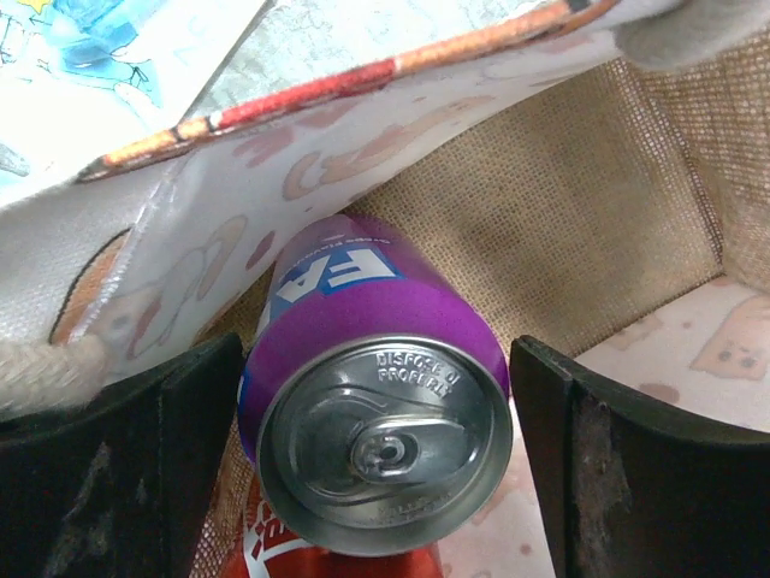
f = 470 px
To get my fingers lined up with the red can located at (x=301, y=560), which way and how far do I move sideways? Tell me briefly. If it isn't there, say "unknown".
It comes to 2.0 cm to the left.

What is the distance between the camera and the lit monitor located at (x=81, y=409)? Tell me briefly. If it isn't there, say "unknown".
unknown

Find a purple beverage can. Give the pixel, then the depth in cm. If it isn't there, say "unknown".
(x=379, y=385), 9.3 cm

